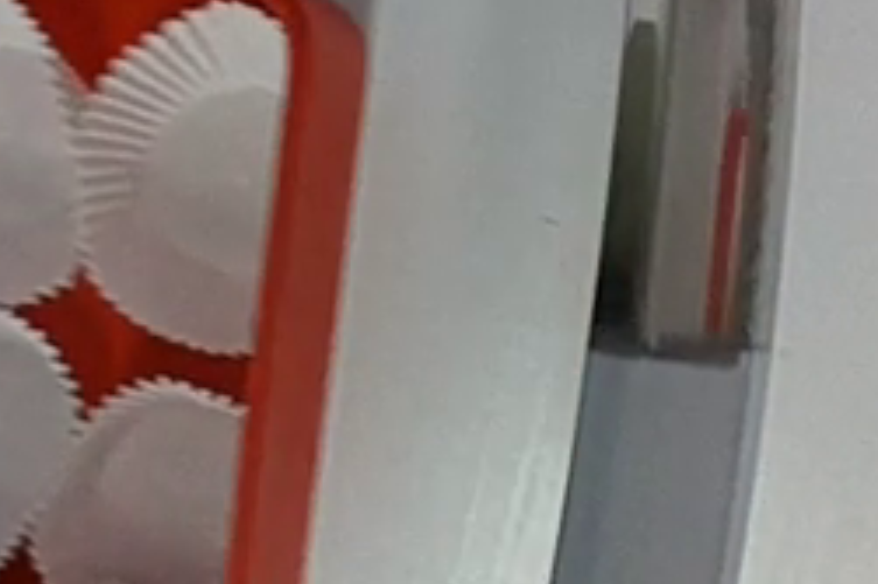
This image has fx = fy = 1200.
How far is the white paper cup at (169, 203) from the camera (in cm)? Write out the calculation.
True span ~ 8.1 cm
Edge pixels: (153, 329), (195, 7)
Span in the image = sqrt((195 - 153)**2 + (329 - 7)**2) = 325 px
Depth = focal length * true span / span in the image = 1200 * 8.1 / 325 = 29.9 cm
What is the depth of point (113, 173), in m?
0.302
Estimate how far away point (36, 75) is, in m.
0.307
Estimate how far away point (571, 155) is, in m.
0.293
